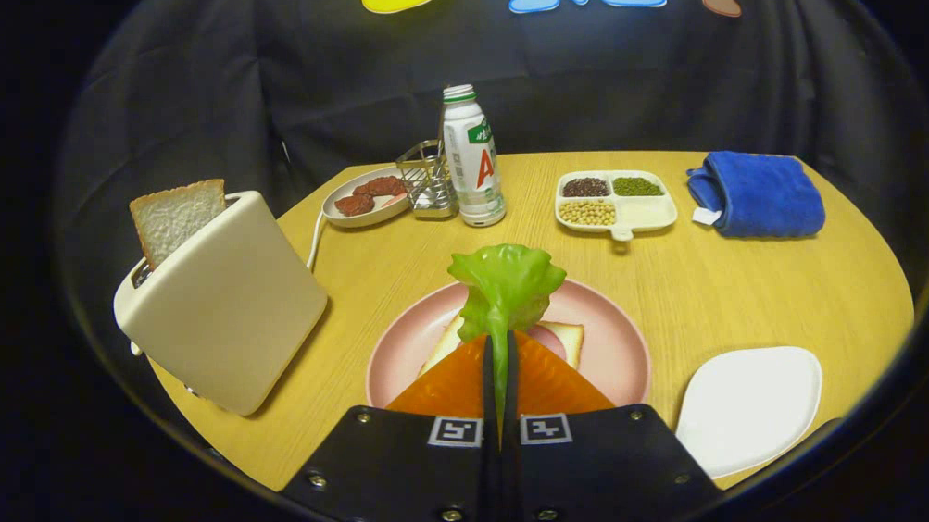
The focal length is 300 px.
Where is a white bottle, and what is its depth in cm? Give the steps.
Location: (468, 138)
Edges: (448, 160), (495, 150)
Span in pixels = √((495 - 448)² + (160 - 150)²) = 48 px
Real span ≈ 5.6 cm
Distance = focal length × real span / span in pixels = 300 × 5.6 / 48 = 35.0 cm
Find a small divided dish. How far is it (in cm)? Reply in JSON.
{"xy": [645, 212], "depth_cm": 35.1}
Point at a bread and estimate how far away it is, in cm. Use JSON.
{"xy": [571, 332], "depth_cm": 19.3}
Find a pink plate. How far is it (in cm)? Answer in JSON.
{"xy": [616, 358], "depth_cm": 18.7}
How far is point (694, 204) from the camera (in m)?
0.37
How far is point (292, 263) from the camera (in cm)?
22.8
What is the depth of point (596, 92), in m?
0.62
